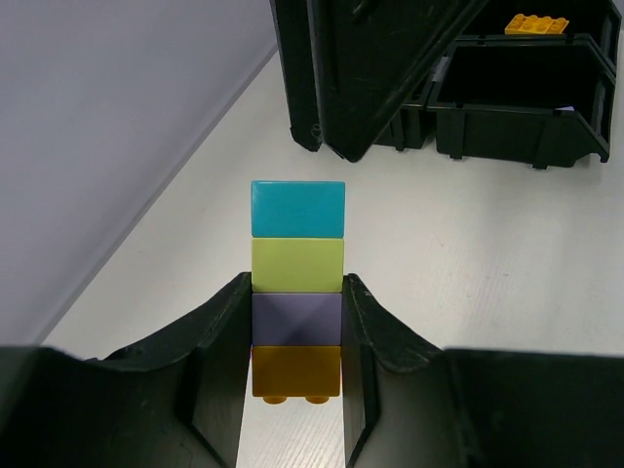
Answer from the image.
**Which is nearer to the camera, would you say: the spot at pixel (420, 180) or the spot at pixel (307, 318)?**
The spot at pixel (307, 318)

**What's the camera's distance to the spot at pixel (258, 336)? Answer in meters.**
Around 0.129 m

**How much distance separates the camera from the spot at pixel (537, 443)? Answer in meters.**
Around 0.029 m

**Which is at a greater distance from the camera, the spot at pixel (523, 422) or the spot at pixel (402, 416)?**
The spot at pixel (402, 416)

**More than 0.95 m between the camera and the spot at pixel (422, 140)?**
Nope

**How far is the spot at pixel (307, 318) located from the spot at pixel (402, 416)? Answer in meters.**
Around 0.077 m

